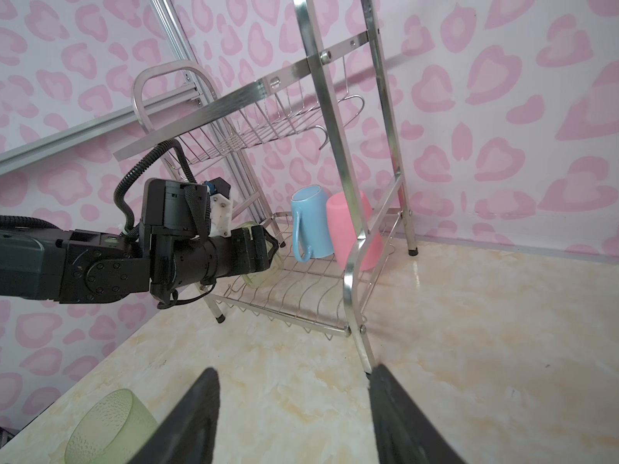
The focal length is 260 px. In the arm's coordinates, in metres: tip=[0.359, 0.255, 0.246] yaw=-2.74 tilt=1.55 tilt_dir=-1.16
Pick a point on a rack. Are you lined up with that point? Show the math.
Rack: pixel (305, 298)
Going straight down, the gripper lands: below the image
Error right in the image ≈ -0.057 m
Error up in the image ≈ 0.310 m
Image right, in the arm's axes = (cos(yaw), sin(yaw)) = (cos(-2.74), sin(-2.74)) = (-0.920, -0.391)
Image up, in the arm's axes = (-sin(yaw), cos(yaw)) = (0.391, -0.920)
Move = error right · image right + error up · image up = -0.057 · (-0.920, -0.391) + 0.310 · (0.391, -0.920) = (0.174, -0.263) m
New position = tip + move = (0.359, 0.255) + (0.174, -0.263) = (0.533, -0.008) m
Length of the move = √(0.174² + (-0.263)²) = 0.315 m
Lined up (within 0.02 m)? 0.315 ≥ 0.02, so no
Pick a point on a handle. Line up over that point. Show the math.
Handle: pixel (297, 213)
Going straight down, the gripper lands: below the image
Error right in the image ≈ -0.020 m
Error up in the image ≈ 0.345 m
Image right, in the arm's axes = (cos(yaw), sin(yaw)) = (cos(-2.74), sin(-2.74)) = (-0.920, -0.391)
Image up, in the arm's axes = (-sin(yaw), cos(yaw)) = (0.391, -0.920)
Move = error right · image right + error up · image up = -0.020 · (-0.920, -0.391) + 0.345 · (0.391, -0.920) = (0.153, -0.310) m
New position = tip + move = (0.359, 0.255) + (0.153, -0.310) = (0.512, -0.055) m
Length of the move = √(0.153² + (-0.310)²) = 0.346 m
Lined up already (within 0.02 m)? 0.346 ≥ 0.02, so no
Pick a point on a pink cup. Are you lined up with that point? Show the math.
Pink cup: pixel (338, 213)
Going straight down, the gripper lands: below the image
Error right in the image ≈ 0.043 m
Error up in the image ≈ 0.289 m
Image right, in the arm's axes = (cos(yaw), sin(yaw)) = (cos(-2.74), sin(-2.74)) = (-0.920, -0.391)
Image up, in the arm's axes = (-sin(yaw), cos(yaw)) = (0.391, -0.920)
Move = error right · image right + error up · image up = 0.043 · (-0.920, -0.391) + 0.289 · (0.391, -0.920) = (0.073, -0.283) m
New position = tip + move = (0.359, 0.255) + (0.073, -0.283) = (0.432, -0.028) m
Length of the move = √(0.073² + (-0.283)²) = 0.292 m
Lined up (within 0.02 m)? 0.292 ≥ 0.02, so no
